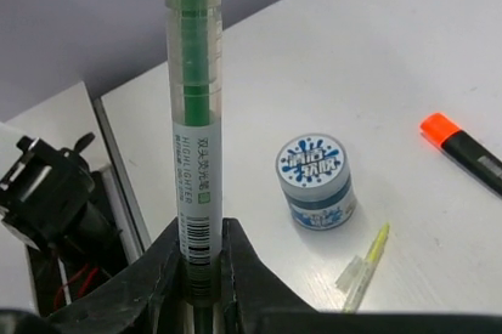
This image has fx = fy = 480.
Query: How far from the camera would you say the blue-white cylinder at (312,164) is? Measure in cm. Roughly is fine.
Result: 42 centimetres.
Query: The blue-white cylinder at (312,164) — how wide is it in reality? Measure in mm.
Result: 60 millimetres.
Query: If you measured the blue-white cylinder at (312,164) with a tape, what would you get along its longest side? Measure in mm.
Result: 90 millimetres.
